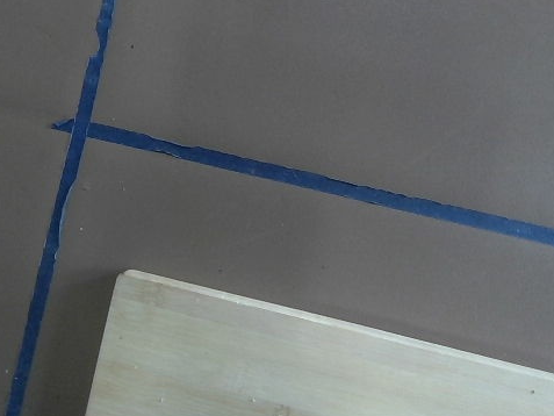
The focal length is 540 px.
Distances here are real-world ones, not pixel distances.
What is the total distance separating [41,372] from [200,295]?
0.396 ft

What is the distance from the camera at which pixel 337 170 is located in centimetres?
33.6

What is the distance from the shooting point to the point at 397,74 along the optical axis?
331 mm

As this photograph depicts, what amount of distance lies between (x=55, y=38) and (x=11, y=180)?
0.097 meters

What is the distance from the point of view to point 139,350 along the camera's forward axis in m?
0.330

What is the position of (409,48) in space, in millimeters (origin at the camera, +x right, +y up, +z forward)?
(82, 99, 330)

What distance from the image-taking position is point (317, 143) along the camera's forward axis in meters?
0.336

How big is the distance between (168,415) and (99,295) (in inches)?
3.39

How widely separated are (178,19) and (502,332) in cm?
28.1

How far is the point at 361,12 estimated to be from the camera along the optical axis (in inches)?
13.03

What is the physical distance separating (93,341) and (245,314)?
0.338 ft

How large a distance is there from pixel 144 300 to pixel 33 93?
0.153 metres

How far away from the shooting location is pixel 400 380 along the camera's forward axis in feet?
1.065

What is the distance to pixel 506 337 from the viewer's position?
33.5 cm

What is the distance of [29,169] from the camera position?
0.346m

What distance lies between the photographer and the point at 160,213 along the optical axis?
343 millimetres

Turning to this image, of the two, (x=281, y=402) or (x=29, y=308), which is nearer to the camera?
(x=281, y=402)

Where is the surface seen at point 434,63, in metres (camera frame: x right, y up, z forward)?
(0.098, 0.090, 0.330)

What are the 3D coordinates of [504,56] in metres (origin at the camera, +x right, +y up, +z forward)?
(0.140, 0.093, 0.328)
